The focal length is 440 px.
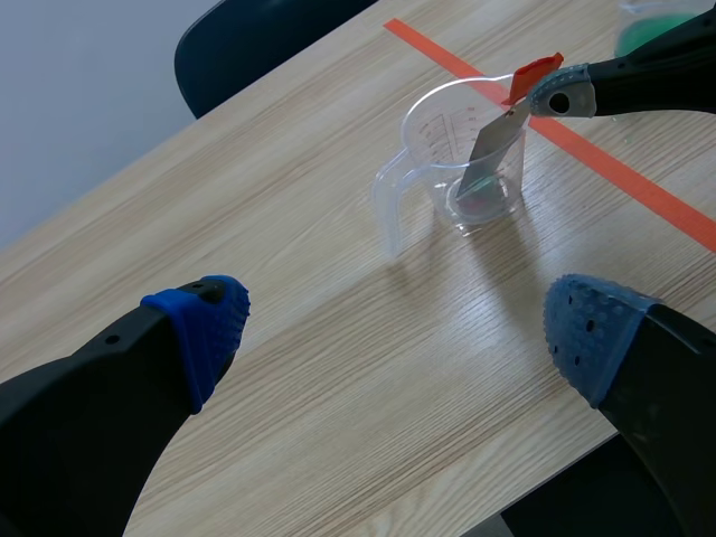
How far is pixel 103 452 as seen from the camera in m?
0.075

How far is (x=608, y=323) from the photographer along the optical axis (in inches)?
3.68

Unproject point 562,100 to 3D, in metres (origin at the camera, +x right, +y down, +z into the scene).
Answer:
(0.098, -0.087, 0.213)

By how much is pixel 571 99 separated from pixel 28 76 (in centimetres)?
80.1

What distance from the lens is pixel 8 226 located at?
63.2 cm

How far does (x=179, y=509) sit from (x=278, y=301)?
0.182 meters

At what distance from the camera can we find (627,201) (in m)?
0.335

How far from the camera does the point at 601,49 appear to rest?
423 mm

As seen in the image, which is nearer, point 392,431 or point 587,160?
point 392,431

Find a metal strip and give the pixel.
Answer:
(492, 137)

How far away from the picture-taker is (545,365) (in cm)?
29.7

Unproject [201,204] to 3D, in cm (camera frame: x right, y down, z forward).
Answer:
(-18.6, -8.6, 51.3)

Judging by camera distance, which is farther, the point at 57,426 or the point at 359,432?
the point at 359,432

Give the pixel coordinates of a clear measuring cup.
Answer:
(439, 122)

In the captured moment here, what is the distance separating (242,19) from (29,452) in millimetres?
682

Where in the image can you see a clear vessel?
(649,25)

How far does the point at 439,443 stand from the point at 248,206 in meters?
0.320

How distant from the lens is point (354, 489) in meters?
0.299

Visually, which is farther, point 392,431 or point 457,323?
point 457,323

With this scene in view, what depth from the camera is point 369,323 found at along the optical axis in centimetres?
35.9
